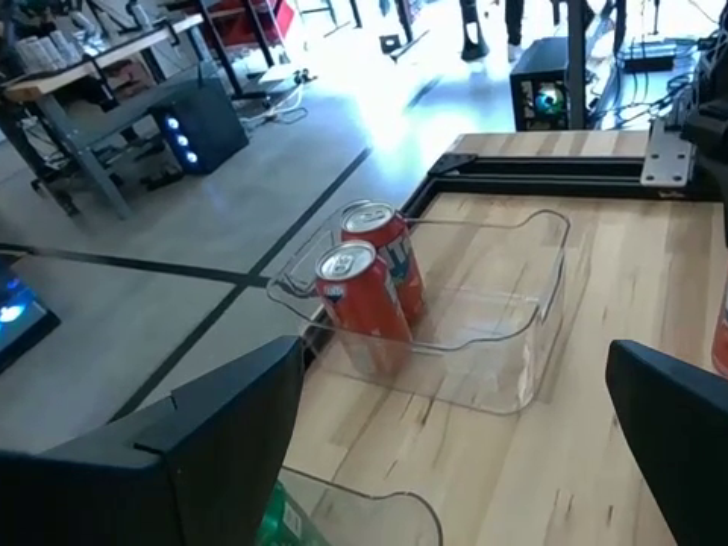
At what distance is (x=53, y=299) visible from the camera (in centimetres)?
275.5

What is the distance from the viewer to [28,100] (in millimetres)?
2909

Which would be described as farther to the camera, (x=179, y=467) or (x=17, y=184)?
(x=17, y=184)

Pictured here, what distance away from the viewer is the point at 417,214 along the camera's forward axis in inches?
27.14

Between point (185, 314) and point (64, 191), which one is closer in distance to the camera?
point (185, 314)

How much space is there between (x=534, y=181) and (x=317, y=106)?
3676 millimetres

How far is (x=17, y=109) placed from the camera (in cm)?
325.7

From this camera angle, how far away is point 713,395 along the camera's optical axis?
0.07 m

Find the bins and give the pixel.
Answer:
[484,328]

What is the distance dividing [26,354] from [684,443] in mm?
2837

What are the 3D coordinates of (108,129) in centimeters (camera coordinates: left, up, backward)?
(157.0, 88.7, -319.5)

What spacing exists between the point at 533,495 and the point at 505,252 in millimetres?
299

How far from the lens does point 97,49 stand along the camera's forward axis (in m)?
3.15

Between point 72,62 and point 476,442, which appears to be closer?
point 476,442

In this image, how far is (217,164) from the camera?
363.2 centimetres

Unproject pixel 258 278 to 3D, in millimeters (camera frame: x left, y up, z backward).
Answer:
(480, -25, -2327)

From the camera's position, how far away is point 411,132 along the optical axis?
10.335ft

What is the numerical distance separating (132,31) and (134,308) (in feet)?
6.84
